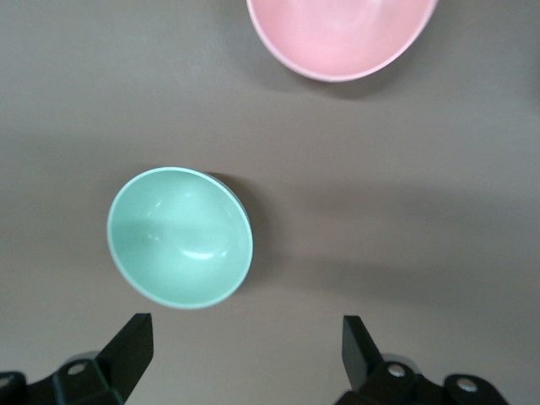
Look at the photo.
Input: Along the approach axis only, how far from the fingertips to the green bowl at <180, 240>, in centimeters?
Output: 18.5 centimeters or so.
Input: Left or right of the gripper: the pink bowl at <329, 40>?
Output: Right for the pink bowl at <329, 40>.
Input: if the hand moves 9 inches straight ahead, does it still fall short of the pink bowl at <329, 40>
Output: Nope.
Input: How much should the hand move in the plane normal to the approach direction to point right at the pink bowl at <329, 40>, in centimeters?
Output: Move the gripper 6.0 centimeters to the right and 18.3 centimeters up.
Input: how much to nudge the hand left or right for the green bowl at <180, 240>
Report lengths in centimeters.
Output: It comes to 8.4 centimeters to the left.
